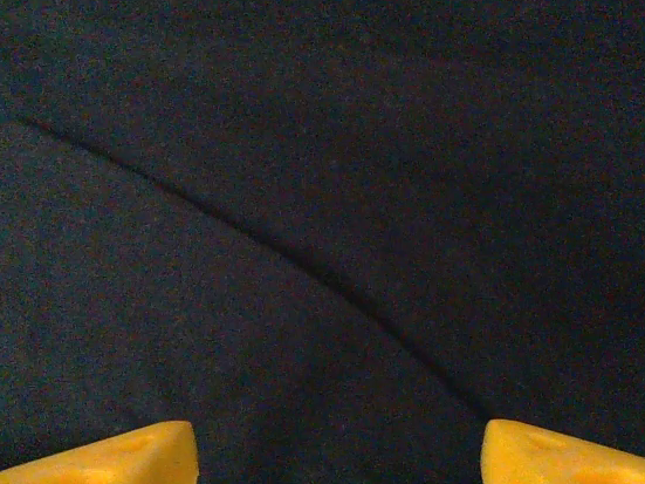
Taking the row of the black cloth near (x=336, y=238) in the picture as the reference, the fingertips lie below it.
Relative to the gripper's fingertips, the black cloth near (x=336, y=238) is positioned 0 centimeters left, 2 centimeters up and 5 centimeters forward.
